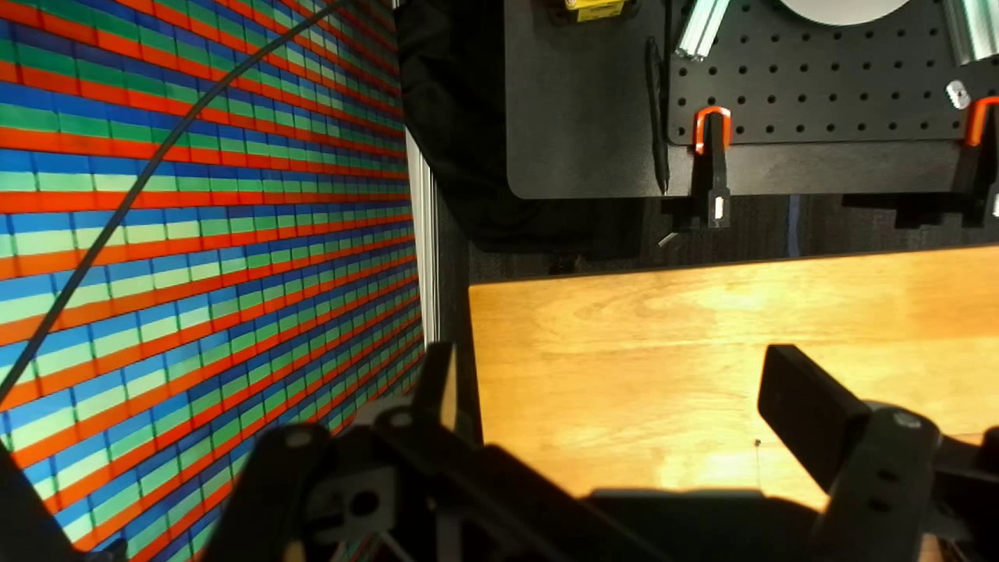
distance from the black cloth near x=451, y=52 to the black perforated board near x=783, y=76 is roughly 75.7 centimetres
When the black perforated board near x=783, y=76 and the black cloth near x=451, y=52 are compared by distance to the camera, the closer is the black perforated board.
